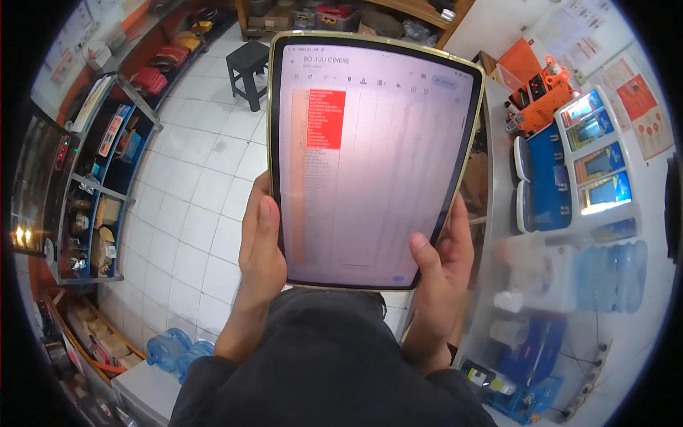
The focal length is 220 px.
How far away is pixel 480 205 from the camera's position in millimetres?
1384

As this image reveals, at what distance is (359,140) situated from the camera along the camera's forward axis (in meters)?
0.162

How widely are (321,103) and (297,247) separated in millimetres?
138

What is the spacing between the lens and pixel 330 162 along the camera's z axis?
170 mm

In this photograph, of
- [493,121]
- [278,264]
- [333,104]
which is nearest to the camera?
[333,104]

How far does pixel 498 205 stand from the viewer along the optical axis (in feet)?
2.769

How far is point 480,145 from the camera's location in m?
1.572

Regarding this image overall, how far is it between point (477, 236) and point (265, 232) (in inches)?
60.15

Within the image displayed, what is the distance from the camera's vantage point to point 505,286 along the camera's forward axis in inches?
28.89

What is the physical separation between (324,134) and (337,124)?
13 mm

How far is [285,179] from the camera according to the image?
0.177 metres

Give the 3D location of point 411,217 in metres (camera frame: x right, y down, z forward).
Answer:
(0.060, 0.008, 0.198)

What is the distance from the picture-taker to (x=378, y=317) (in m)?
0.366

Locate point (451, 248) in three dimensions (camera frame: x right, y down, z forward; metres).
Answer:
(0.103, 0.040, 0.197)

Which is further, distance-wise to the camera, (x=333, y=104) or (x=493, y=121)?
(x=493, y=121)

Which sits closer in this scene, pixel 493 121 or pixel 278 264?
pixel 278 264

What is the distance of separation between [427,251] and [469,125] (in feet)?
0.371

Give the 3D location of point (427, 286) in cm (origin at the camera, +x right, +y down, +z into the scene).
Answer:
(7.2, 7.1, 18.0)

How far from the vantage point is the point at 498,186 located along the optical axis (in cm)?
87.4

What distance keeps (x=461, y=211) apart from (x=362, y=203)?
96 mm

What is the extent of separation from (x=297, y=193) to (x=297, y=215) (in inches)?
0.88

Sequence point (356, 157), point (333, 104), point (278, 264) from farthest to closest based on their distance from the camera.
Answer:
1. point (278, 264)
2. point (356, 157)
3. point (333, 104)
